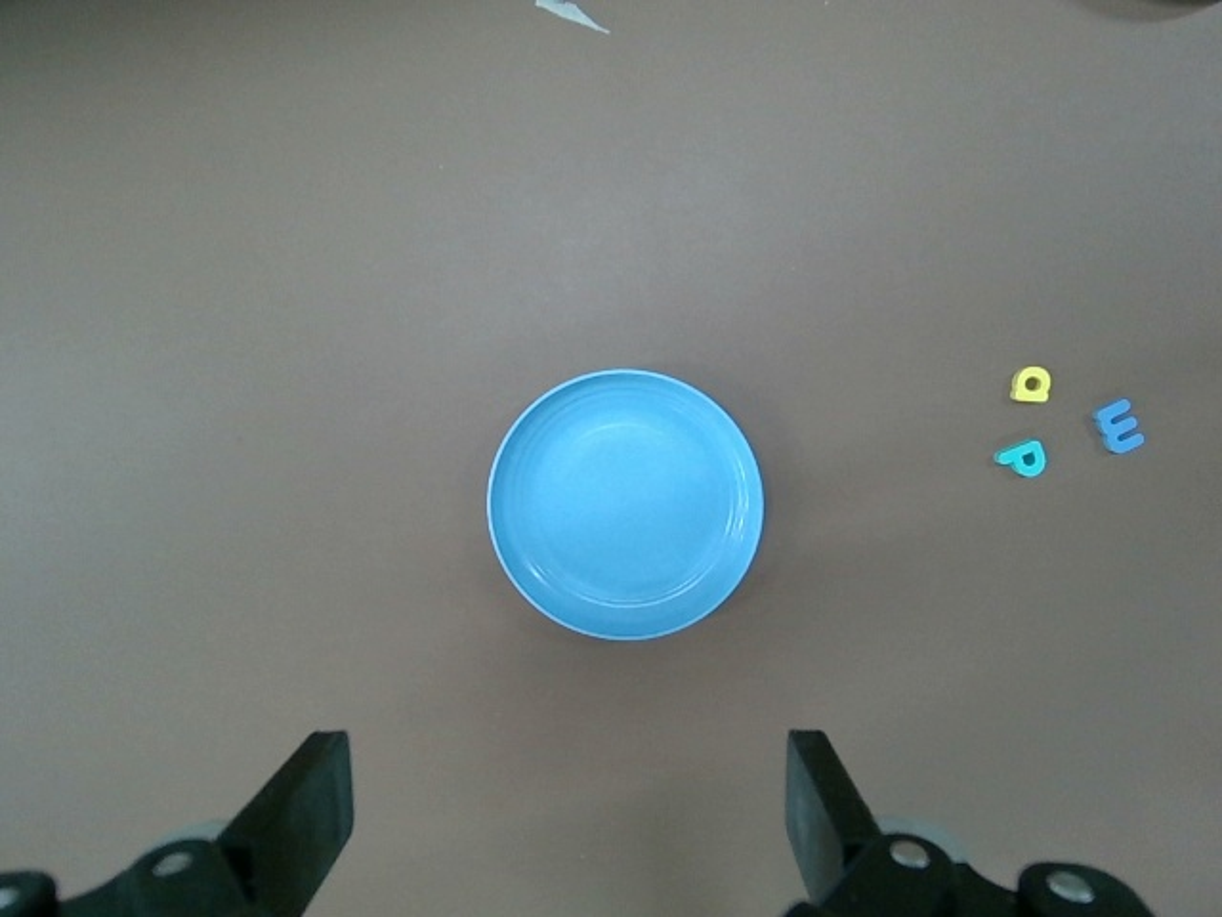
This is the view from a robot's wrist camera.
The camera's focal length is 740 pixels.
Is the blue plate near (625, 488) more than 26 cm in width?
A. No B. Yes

A

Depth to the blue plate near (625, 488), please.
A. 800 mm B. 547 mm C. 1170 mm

B

